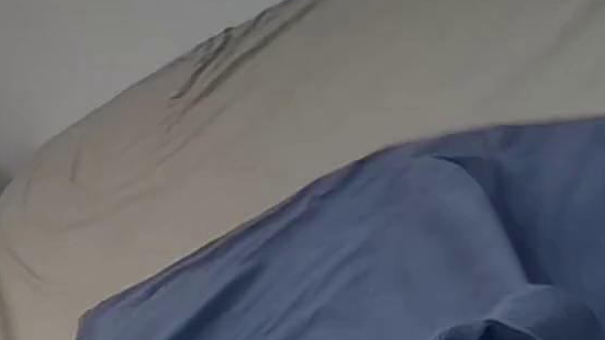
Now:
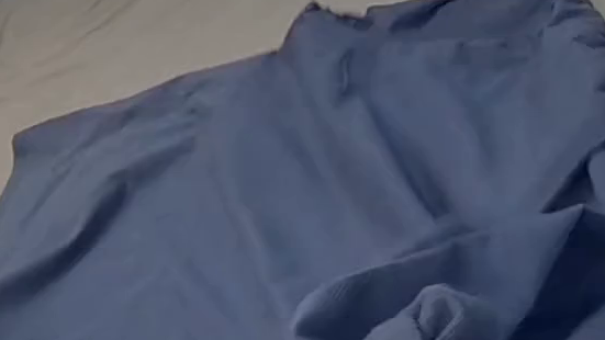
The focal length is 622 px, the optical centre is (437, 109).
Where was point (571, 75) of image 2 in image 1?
[597, 166]
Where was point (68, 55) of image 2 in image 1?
[147, 178]
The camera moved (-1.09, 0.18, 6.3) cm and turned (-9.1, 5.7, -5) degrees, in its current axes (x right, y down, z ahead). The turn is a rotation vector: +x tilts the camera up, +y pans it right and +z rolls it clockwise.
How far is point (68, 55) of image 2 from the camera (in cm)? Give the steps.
Same point in image 1: (147, 178)
Lens distortion: too large to triangulate
Depth: about 82.7 cm
